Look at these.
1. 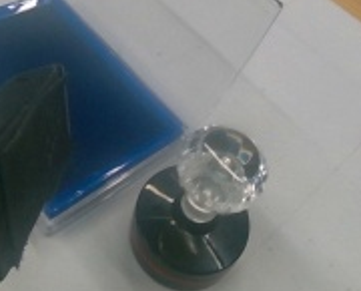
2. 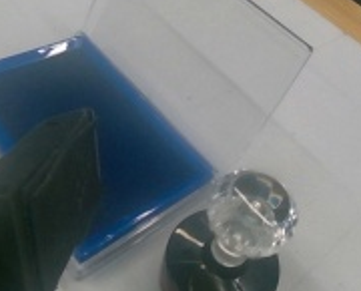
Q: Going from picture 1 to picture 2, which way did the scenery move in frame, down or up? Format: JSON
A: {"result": "down"}
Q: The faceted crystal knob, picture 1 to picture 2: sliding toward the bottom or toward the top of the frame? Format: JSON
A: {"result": "toward the bottom"}
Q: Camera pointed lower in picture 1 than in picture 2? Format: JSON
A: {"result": "yes"}
